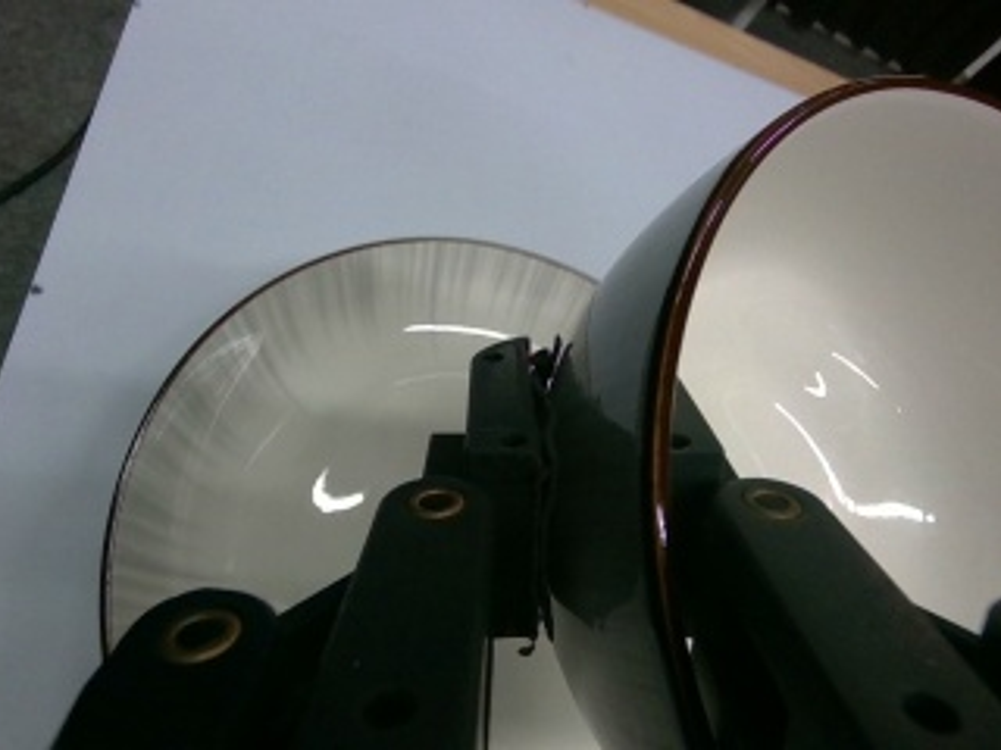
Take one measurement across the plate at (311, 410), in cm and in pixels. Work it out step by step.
True span: about 13.2 cm
Edge pixels: (107, 631), (477, 241)
Span in pixels = sqrt((477 - 107)^2 + (631 - 241)^2) = 538 px
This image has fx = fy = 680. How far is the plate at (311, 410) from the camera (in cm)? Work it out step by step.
Distance from the camera = focal length * true span / span in pixels = 680 * 13.2 / 538 = 16.7 cm
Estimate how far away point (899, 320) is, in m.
0.16
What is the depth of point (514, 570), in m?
0.08
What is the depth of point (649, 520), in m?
0.07
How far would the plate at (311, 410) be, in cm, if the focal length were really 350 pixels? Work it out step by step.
Distance from the camera = focal length * true span / span in pixels = 350 * 13.2 / 538 = 8.6 cm
